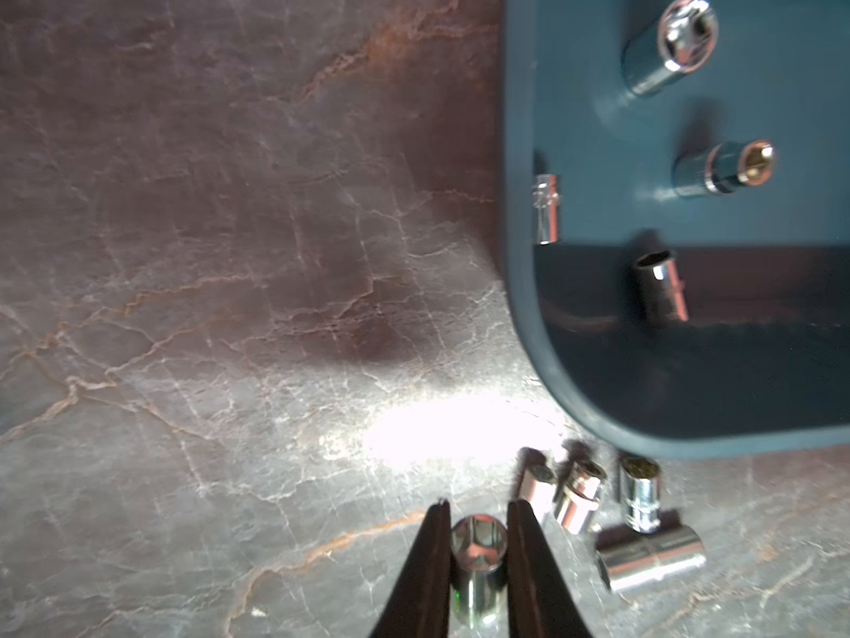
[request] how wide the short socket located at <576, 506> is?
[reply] 0.6 in
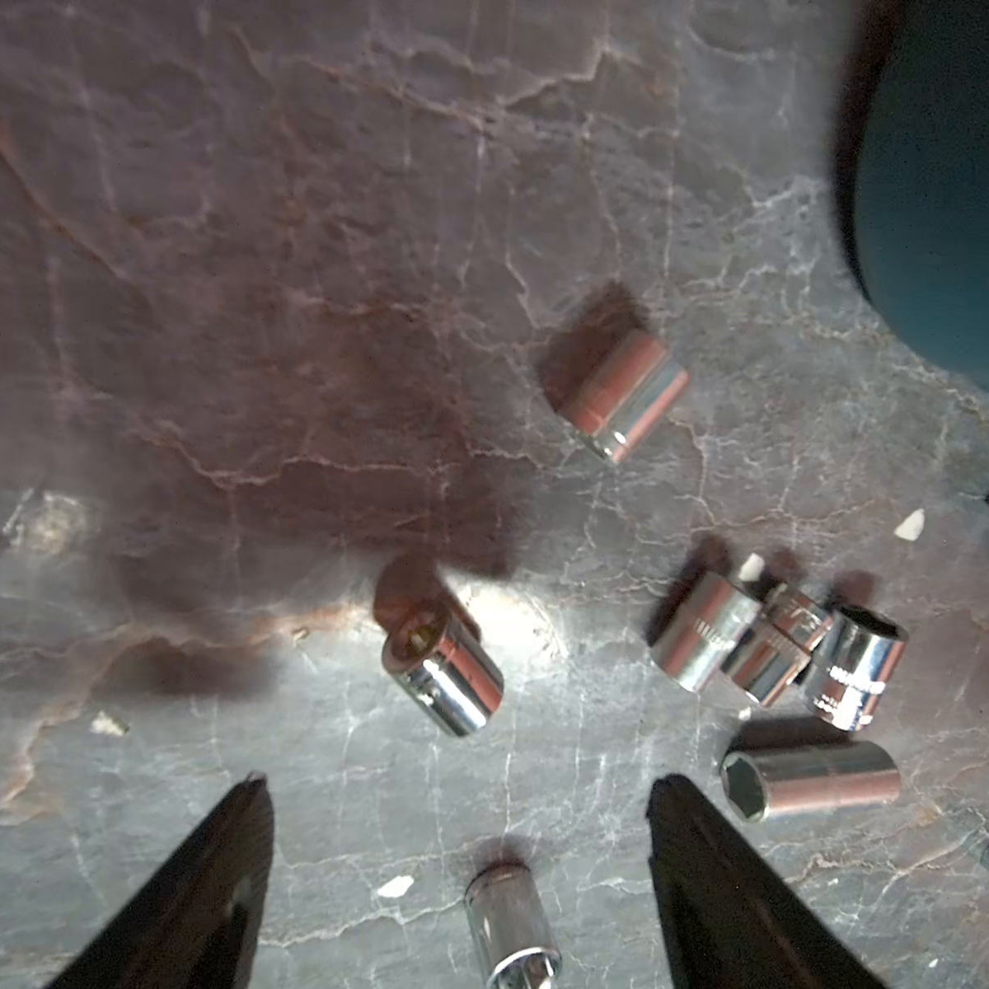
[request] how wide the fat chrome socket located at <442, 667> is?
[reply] 0.6 in
